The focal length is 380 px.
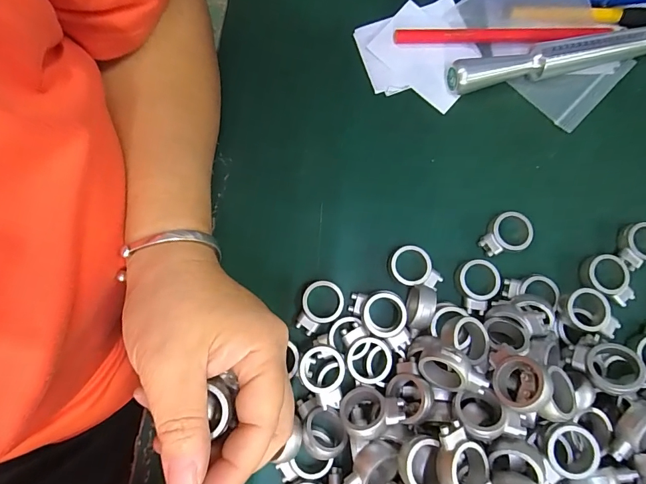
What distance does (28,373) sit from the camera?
0.171 m

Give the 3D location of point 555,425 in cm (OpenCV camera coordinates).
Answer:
(11.8, 9.4, 19.3)

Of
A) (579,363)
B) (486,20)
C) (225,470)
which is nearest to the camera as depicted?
(225,470)

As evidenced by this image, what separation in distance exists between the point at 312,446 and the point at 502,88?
26.5cm

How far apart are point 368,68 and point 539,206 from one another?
15.3cm

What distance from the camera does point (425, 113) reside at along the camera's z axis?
0.880 feet

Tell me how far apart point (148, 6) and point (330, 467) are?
25.5 centimetres

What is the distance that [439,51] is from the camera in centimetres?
27.3

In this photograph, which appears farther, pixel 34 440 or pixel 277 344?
pixel 34 440

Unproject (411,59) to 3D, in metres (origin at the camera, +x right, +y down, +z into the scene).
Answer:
(0.063, -0.131, 0.273)

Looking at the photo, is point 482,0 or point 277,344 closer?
point 277,344

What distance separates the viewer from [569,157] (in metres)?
0.263

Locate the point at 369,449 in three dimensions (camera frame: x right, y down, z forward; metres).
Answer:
(0.024, 0.109, 0.199)

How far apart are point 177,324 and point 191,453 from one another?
5.2 cm

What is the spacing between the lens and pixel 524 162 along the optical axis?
0.859 feet

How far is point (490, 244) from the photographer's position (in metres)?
0.243

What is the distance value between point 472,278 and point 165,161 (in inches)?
7.55

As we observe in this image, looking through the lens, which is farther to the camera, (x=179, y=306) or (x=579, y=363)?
(x=579, y=363)

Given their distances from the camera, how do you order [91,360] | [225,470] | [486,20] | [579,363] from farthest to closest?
[486,20] > [91,360] > [579,363] > [225,470]

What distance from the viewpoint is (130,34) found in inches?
7.38

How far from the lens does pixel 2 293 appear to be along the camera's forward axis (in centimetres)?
14.7

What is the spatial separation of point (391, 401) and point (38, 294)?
0.574 ft

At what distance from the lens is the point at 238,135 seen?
26.3 cm
